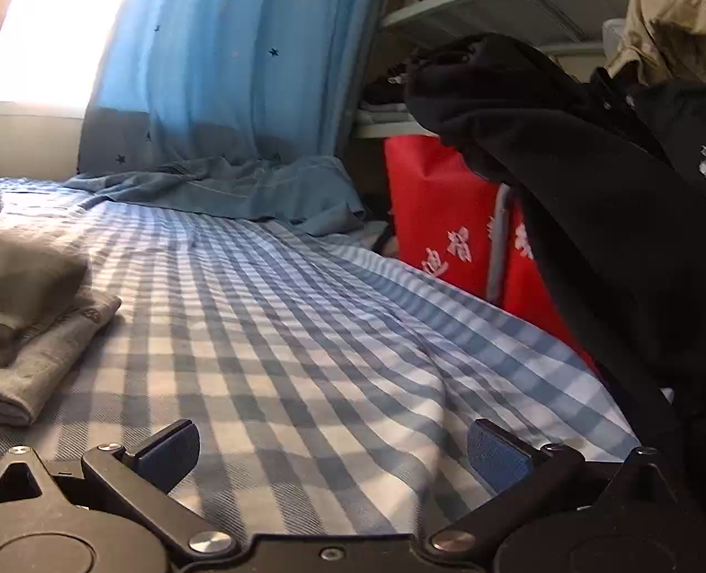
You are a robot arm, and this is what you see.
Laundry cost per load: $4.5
Q1. Say which is nearer to the lens: the red bag near (445, 218) or the blue-checked bed near (305, 340).
A1. The blue-checked bed

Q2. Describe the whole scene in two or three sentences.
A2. A bed with a blue-and-white checked cover fills most of the view, with folded fabric on the left and a blue curtain beside a bright window at the back. On the right, dark clothing hangs in front of a red bag with white characters, near some shelves. The two jaws of a black gripper are visible along the bottom edge.

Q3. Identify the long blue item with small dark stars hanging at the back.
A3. It is a curtain.

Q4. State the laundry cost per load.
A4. The laundry cost is $4.5 per load.

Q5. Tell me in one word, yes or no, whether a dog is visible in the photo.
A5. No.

